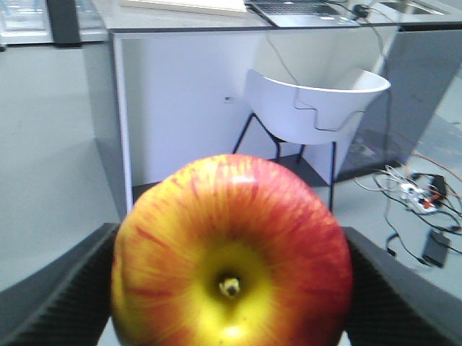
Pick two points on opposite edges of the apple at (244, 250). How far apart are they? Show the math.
Physical size ~ 6.7 cm
Opposite edges: (115, 250), (349, 250)
Size in the image = 349 - 115 = 234 px
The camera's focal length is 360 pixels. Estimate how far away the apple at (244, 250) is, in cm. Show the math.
Depth = focal length * physical size / size in the image = 360 * 6.7 / 234 = 10.3 cm
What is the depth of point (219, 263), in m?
0.098
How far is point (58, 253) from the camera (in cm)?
146.2
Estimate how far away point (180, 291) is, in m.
0.094
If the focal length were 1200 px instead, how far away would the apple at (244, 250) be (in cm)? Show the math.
Depth = focal length * physical size / size in the image = 1200 * 6.7 / 234 = 34.4 cm
